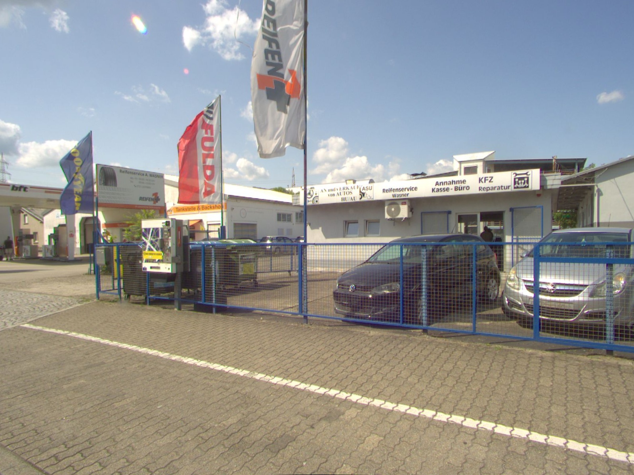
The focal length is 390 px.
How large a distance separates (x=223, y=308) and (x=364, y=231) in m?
9.08

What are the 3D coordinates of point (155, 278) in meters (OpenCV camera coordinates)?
(-3.22, 0.78, 7.79)

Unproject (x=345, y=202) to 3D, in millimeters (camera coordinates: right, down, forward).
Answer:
(1134, -1346, 15668)

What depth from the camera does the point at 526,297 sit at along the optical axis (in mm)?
5441

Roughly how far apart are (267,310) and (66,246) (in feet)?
90.4

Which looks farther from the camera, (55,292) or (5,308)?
(55,292)

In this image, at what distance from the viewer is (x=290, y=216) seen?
37.4 m

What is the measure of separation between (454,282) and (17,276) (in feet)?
61.0

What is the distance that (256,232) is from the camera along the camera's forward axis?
33.1m

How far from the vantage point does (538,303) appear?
17.5ft

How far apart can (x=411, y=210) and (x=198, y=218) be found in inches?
854

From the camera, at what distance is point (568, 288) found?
5105mm

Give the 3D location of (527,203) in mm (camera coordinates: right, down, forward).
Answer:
(6974, -1087, 12866)

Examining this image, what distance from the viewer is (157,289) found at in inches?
346

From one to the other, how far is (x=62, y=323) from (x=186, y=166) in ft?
22.1

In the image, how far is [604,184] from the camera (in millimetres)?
27455

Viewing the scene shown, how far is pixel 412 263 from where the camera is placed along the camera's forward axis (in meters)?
5.30

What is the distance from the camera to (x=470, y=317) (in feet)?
21.9

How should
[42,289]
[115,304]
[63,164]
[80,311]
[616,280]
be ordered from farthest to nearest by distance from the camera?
1. [63,164]
2. [42,289]
3. [115,304]
4. [80,311]
5. [616,280]

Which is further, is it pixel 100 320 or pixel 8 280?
pixel 8 280

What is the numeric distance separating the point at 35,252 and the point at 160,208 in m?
27.2

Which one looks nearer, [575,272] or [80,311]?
[575,272]

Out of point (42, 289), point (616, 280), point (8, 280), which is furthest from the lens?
point (8, 280)
